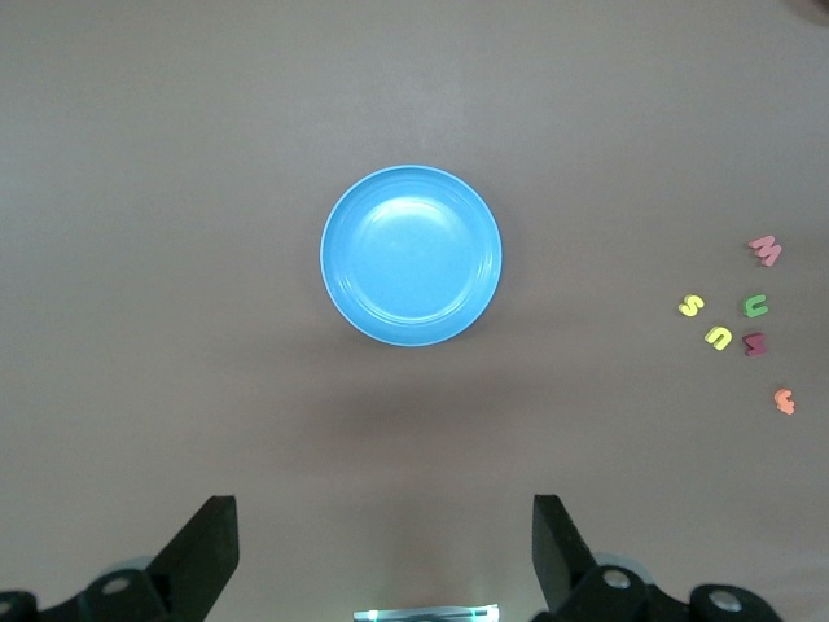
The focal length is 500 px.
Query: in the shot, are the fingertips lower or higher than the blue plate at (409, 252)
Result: lower
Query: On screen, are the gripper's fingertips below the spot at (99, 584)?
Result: no
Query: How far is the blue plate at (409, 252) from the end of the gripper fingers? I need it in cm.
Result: approx. 42.1 cm
